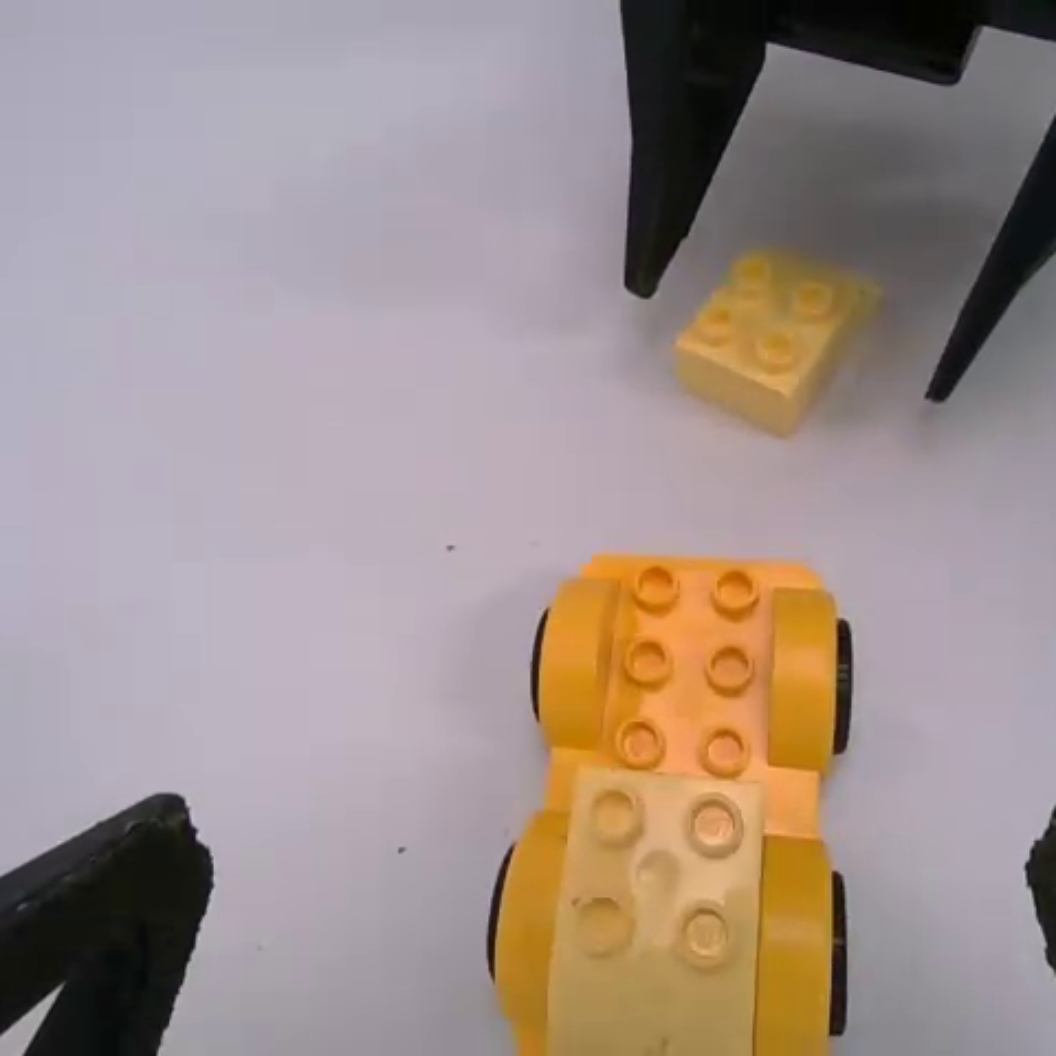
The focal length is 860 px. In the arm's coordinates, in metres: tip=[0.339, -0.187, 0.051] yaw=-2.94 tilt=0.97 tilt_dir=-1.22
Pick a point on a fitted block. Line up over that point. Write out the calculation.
Fitted block: pixel (661, 977)
Where the gripper would land: (679, 891)
Gap right in the image ≈ -0.004 m
Gap up in the image ≈ -0.013 m
Image right, in the arm's axes = (cos(yaw), sin(yaw)) = (cos(-2.94), sin(-2.94)) = (-0.980, -0.200)
Image up, in the arm's axes = (-sin(yaw), cos(yaw)) = (0.200, -0.980)
Move = gap right · image right + gap up · image up = -0.004 · (-0.980, -0.200) + (-0.013) · (0.200, -0.980) = (0.001, 0.014) m
Goal = tip + move = (0.339, -0.187) + (0.001, 0.014) = (0.340, -0.173) m
Length of the move = √(0.001² + 0.014²) = 0.014 m
Lined up before moving (within 0.02 m)? 0.014 < 0.02, so yes
